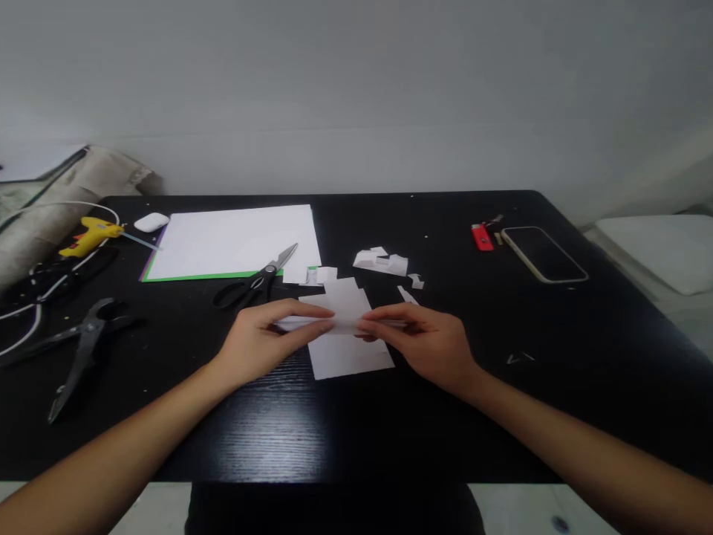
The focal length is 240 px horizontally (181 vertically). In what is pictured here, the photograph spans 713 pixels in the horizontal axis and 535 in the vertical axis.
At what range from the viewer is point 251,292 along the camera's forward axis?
346 millimetres

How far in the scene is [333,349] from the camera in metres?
0.31

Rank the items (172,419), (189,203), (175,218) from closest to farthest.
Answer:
(172,419) < (175,218) < (189,203)

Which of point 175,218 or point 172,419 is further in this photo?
point 175,218

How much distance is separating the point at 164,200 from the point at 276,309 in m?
0.82

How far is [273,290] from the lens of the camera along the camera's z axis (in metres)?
0.36

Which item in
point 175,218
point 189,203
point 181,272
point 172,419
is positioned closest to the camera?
point 172,419

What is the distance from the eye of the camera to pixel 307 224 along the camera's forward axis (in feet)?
1.50

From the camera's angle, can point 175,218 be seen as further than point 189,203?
No

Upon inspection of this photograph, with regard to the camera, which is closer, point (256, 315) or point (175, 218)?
point (256, 315)

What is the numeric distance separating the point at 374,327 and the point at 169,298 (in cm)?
31.9

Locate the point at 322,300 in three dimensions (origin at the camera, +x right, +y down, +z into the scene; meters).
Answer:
(-0.051, 0.065, 0.349)

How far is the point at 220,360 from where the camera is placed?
216 millimetres

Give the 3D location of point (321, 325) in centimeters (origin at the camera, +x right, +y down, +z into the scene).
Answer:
(-3.7, 8.1, 24.7)

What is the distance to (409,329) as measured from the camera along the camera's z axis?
11.18 inches

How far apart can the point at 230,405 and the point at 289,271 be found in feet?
1.54

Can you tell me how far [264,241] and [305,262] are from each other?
0.329ft

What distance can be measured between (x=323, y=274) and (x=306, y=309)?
138mm

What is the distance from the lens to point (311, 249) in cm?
42.0

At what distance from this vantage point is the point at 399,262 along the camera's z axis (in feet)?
1.34

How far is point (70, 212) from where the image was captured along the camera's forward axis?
390 mm

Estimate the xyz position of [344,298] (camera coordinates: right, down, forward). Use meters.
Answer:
(-0.019, 0.061, 0.353)

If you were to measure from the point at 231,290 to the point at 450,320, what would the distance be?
0.989 ft
